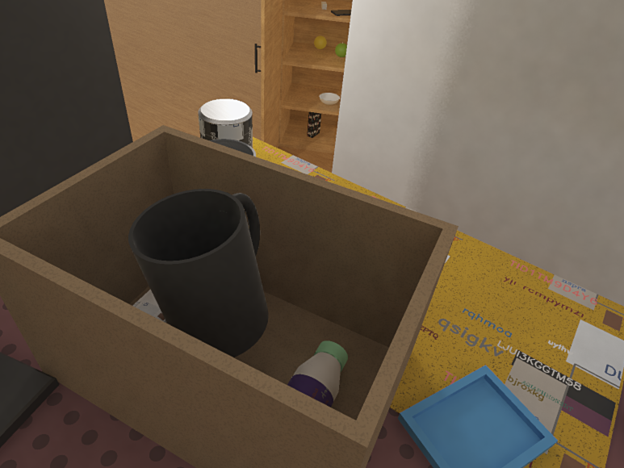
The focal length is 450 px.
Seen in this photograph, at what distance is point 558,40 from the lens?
66.4cm

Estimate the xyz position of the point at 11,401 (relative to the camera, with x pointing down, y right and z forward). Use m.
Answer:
(0.143, -0.257, 0.384)

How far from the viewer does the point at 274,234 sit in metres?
0.452

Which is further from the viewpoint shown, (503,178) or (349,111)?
(349,111)

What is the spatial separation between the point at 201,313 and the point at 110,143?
2.170ft

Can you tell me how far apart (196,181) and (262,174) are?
0.087 meters

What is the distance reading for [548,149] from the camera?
29.41 inches

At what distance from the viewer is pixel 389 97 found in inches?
34.61

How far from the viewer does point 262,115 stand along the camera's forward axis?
2.081m

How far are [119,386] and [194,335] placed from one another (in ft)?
0.226

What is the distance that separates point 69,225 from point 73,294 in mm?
116

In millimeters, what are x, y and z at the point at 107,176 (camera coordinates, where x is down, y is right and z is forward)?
(-51, -180, 395)

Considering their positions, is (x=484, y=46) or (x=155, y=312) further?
(x=484, y=46)

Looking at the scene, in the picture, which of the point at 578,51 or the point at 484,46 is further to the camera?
the point at 484,46

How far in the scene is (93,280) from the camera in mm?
424

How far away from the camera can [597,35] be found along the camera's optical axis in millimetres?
632

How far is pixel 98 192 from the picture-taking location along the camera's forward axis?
39.2 cm
